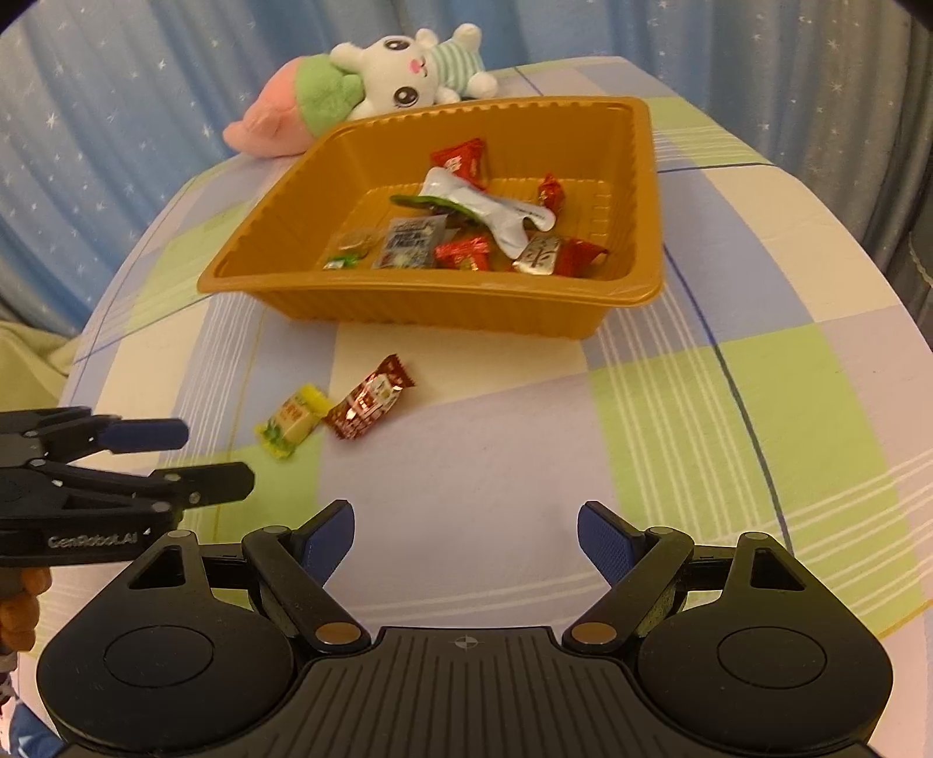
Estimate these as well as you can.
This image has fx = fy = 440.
Question: How far should the jaws open to grab the red foil candy at (377, 393)?
[A] 2 cm
[B] 1 cm
[C] 10 cm
[D] 5 cm
Answer: A

Question: Quick question, how long is the red foil candy at (377, 393) (cm)?
Answer: 5 cm.

Question: Order the red foil candy at (377, 393) and the plush toy at (309, 95) by distance to the camera: which is closest?
[A] the red foil candy
[B] the plush toy
Answer: A

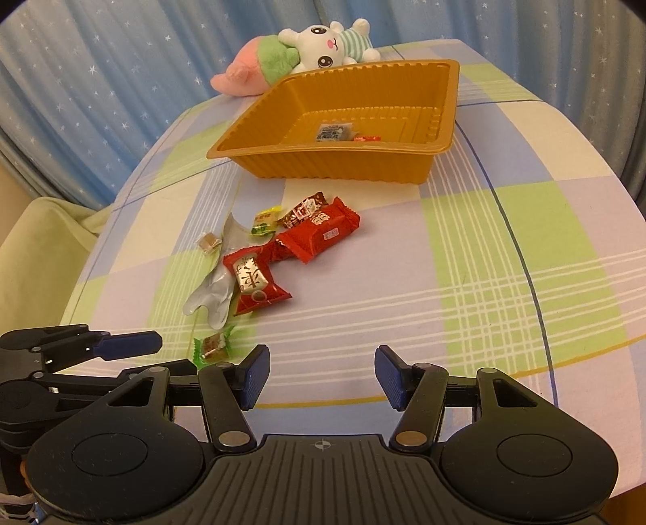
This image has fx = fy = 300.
Question: How far should the jaws open to grab the red packet at (335, 221)?
[A] 2 cm
[B] 1 cm
[C] 5 cm
[D] 3 cm
Answer: D

Question: Quick question, how long is the red packet at (335, 221)?
[A] 19 cm
[B] 6 cm
[C] 33 cm
[D] 11 cm
Answer: B

Question: Order the red packet at (335, 221) and the orange ribbed plastic tray by distance to the camera: which is closest?
[A] the orange ribbed plastic tray
[B] the red packet
Answer: B

